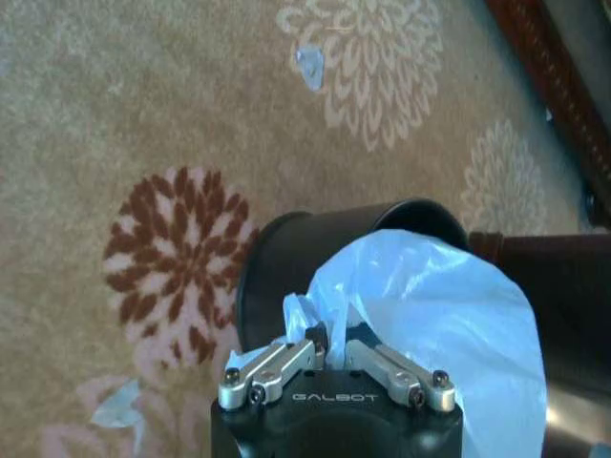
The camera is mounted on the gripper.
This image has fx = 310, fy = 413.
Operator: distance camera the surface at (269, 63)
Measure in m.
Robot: around 0.491 m
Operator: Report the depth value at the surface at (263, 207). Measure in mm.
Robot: around 482 mm
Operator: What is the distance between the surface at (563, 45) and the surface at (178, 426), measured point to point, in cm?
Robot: around 94.5 cm
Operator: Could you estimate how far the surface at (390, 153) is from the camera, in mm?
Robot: around 624 mm
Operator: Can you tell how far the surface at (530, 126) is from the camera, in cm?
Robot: around 90.1 cm
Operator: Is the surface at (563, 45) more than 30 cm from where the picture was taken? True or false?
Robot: true
